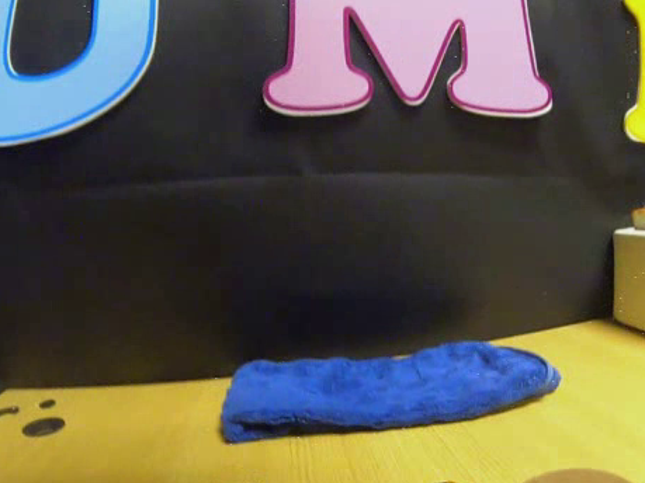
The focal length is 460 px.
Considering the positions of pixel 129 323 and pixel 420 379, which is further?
pixel 129 323

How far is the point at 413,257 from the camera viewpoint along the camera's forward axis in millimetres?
489

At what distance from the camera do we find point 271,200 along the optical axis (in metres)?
0.450

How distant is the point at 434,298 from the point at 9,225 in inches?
19.68

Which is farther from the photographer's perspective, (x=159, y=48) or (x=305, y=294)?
(x=305, y=294)

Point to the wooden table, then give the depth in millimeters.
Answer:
(108, 475), 292 millimeters

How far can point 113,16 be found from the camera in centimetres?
36.7

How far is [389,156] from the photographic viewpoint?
0.455 meters

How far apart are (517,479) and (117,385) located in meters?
0.488

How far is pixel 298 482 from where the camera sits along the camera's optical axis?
0.281 meters

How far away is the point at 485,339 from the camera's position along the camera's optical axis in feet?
1.755

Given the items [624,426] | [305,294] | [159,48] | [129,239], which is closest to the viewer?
[624,426]

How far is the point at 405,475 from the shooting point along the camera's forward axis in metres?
0.273

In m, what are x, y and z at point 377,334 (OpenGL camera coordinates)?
(0.065, -0.125, -0.511)

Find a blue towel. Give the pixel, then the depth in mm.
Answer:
[387,391], 409 mm

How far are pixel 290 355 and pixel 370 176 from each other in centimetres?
25.3

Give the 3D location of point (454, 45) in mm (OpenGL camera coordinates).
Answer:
(143, 250, -436)

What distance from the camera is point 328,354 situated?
513 millimetres

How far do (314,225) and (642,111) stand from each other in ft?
1.590
